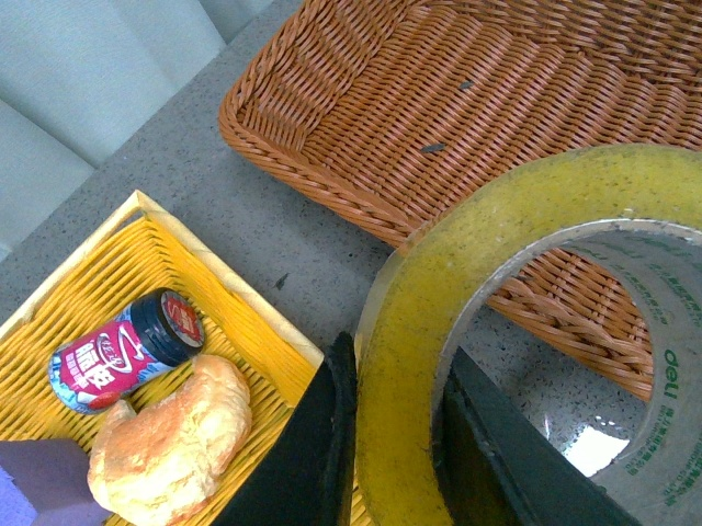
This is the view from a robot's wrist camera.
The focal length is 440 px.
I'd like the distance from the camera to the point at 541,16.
30.6 cm.
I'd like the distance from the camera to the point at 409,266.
8.2 cm.
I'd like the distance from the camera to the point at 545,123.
29.0 cm.
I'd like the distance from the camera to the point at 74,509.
22.8 cm.
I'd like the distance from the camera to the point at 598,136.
27.9 cm.
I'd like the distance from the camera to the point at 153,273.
29.6 cm.
